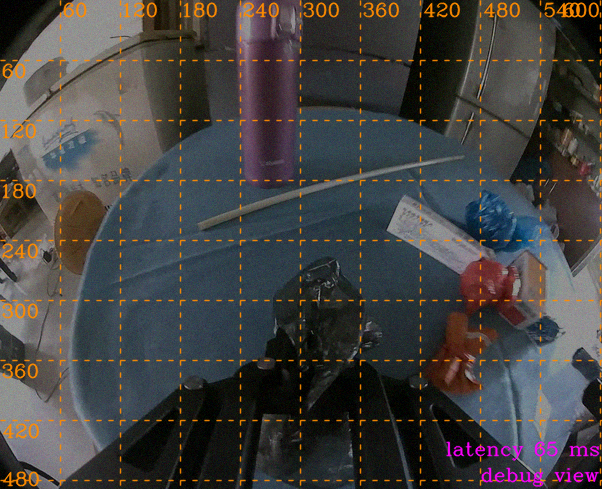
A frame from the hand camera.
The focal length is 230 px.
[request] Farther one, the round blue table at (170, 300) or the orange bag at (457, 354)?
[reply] round blue table
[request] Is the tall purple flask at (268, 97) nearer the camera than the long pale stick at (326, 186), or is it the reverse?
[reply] tall purple flask
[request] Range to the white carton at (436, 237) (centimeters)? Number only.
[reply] 19.9
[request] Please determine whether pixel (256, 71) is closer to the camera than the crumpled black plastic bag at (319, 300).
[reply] no
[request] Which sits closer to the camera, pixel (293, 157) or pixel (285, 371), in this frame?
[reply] pixel (285, 371)
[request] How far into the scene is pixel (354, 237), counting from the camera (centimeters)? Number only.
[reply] 22.4
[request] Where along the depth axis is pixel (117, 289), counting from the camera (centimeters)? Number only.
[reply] 16.6
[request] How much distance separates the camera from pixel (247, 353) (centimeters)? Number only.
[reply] 15.1
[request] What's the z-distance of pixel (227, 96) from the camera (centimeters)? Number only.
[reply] 50.9
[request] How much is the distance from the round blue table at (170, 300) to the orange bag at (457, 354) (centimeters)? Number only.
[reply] 23.6
